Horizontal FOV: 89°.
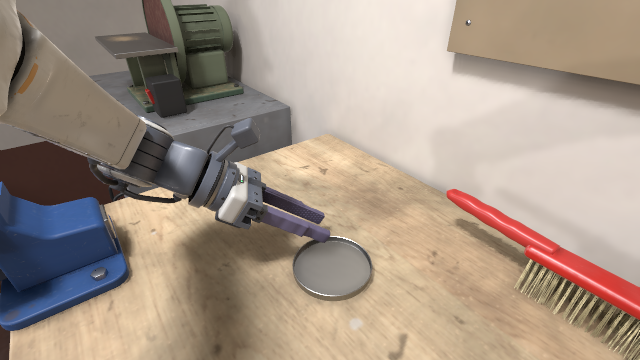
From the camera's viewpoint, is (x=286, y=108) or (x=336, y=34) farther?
(x=286, y=108)

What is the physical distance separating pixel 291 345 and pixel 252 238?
181 mm

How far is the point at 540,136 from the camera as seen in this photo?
1.428 ft

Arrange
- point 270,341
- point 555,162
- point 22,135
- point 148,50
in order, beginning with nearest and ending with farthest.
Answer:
point 270,341 < point 555,162 < point 148,50 < point 22,135

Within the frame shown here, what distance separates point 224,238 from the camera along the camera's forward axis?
48.7cm

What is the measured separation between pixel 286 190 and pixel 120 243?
0.891ft

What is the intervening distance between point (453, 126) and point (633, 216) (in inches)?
9.87

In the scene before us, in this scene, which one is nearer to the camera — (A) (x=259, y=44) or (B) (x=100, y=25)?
(A) (x=259, y=44)

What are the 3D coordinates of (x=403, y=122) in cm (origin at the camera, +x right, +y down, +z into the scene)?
(15.9, -10.9, 61.6)

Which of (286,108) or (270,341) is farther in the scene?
(286,108)

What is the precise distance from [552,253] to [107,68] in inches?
79.90

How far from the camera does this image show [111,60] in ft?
5.56

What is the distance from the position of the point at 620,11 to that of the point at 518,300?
0.33 metres

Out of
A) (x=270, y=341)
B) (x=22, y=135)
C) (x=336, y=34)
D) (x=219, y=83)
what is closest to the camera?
(x=270, y=341)

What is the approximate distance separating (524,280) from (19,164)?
218.0 cm

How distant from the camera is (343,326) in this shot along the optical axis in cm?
36.4

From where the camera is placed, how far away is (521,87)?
434 mm

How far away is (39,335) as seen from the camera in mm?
355

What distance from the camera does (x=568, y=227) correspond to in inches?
17.49

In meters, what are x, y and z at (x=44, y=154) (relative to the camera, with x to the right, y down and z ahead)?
(-1.438, -0.133, 1.690)

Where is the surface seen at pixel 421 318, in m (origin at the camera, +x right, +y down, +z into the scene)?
(0.117, 0.159, 0.372)

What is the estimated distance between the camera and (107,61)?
1.69 meters

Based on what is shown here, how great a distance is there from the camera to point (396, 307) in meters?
0.39
